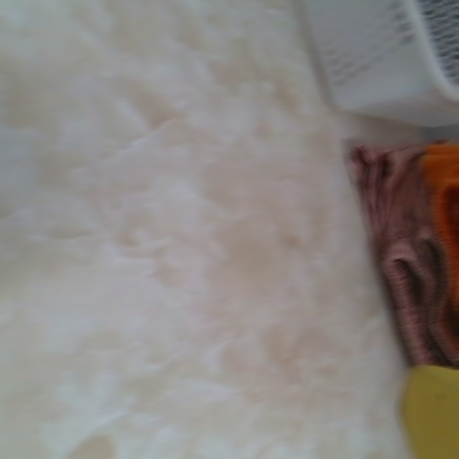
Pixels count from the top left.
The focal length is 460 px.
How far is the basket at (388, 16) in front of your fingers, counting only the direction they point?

333 millimeters

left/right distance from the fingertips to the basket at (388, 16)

174 millimeters right

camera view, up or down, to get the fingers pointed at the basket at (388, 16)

Up

